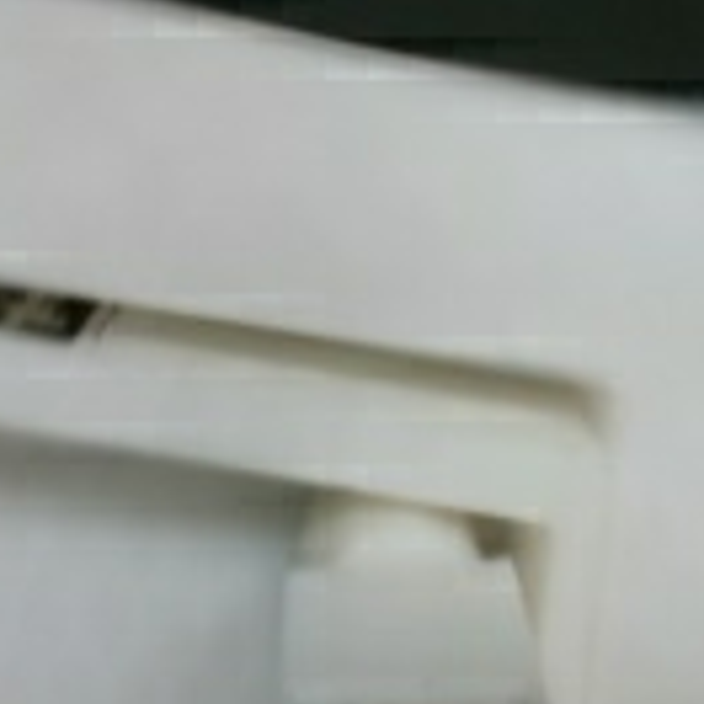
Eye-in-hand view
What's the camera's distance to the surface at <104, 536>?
13.7 cm.

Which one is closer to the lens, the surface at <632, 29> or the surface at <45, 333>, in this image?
The surface at <45, 333>.

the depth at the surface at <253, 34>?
10.2 cm.

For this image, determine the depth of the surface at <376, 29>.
13.0 cm.

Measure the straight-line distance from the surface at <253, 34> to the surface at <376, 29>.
3.3 cm.

